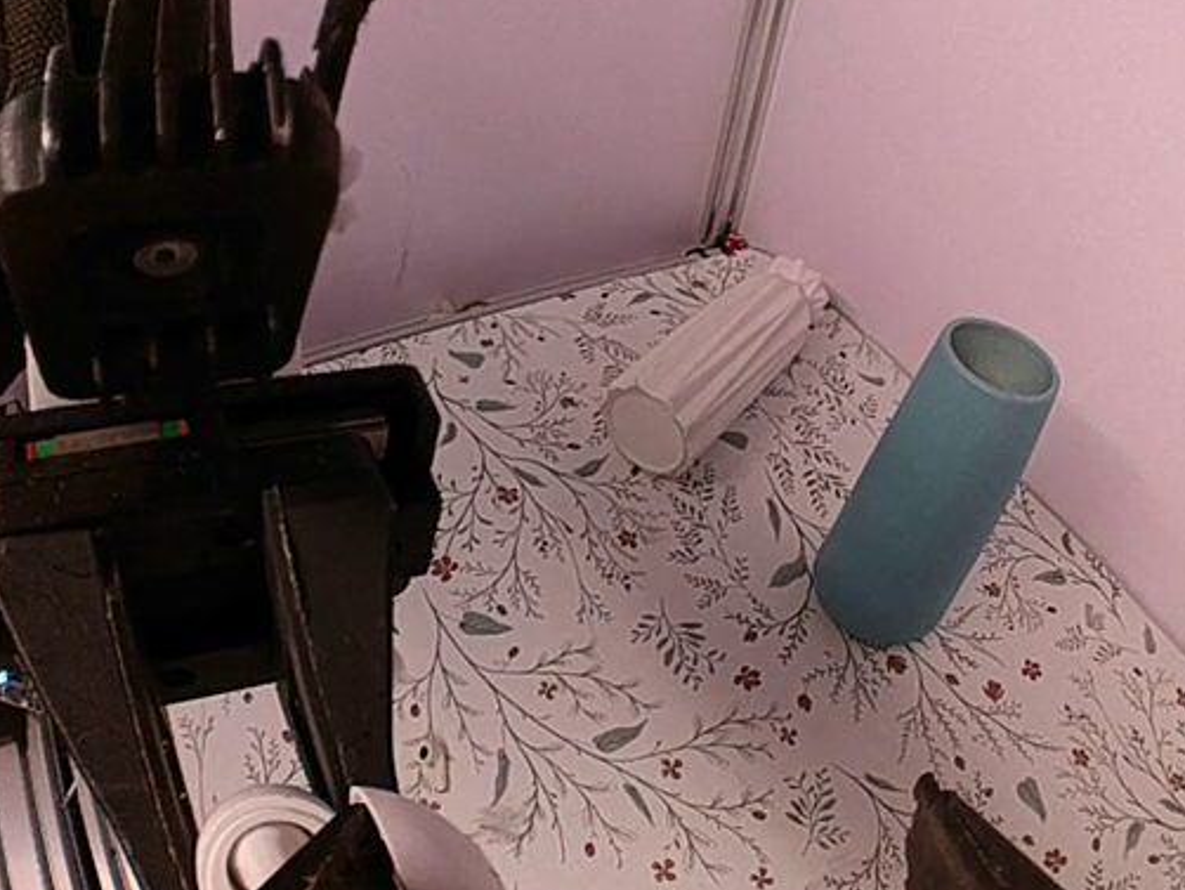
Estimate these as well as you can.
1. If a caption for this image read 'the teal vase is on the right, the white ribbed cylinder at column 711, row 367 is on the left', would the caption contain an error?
no
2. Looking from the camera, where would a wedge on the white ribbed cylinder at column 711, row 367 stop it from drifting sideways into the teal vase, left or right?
right
